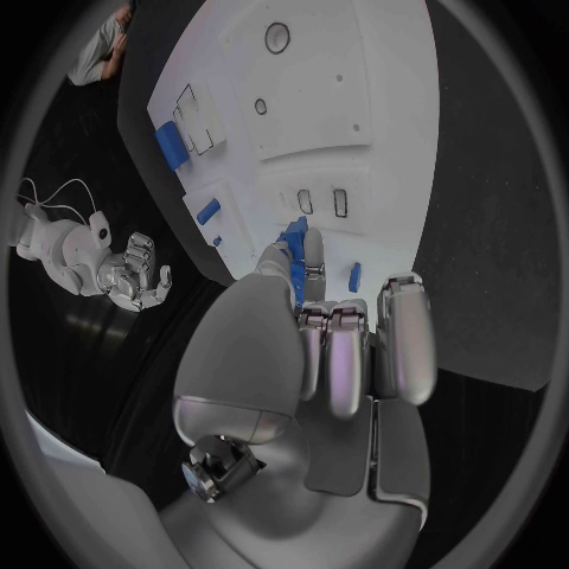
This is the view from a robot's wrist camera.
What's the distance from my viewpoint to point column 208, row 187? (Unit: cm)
around 20.8 cm
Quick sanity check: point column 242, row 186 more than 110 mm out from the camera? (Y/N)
Y
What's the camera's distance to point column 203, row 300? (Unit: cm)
around 111.9 cm
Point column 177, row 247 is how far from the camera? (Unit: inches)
around 39.7 in
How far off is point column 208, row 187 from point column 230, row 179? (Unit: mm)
around 45 mm
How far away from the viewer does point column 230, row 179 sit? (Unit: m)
around 0.192 m
